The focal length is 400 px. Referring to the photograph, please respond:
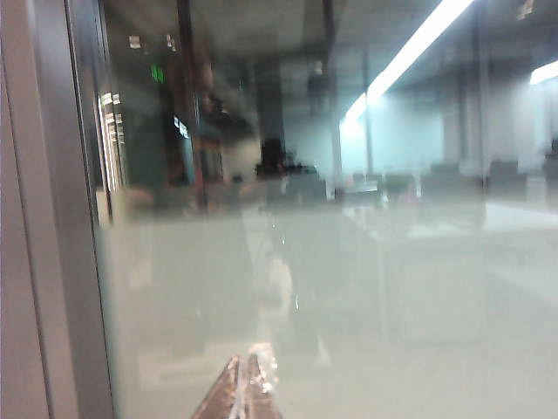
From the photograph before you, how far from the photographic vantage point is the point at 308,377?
1.366ft

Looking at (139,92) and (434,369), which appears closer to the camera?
(434,369)

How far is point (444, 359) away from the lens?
403 mm

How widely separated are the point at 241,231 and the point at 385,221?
0.152 meters

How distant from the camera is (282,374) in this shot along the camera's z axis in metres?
0.419

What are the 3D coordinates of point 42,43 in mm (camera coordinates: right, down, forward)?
(-207, -141, 340)

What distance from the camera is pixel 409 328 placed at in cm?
40.5

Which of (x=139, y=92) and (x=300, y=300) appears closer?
(x=300, y=300)

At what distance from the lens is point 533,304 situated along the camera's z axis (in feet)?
1.298

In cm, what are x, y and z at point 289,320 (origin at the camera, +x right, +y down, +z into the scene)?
(0.5, 11.8, 41.5)

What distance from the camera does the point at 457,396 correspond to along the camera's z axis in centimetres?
40.7

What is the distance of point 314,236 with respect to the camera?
41.4 cm

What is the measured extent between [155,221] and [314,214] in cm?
17.0

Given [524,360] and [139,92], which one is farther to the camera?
[139,92]

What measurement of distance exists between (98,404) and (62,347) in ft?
0.243

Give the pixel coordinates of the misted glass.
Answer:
(349, 289)

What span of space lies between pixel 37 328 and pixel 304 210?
0.931 ft

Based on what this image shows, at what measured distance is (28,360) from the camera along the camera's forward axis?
0.387 meters
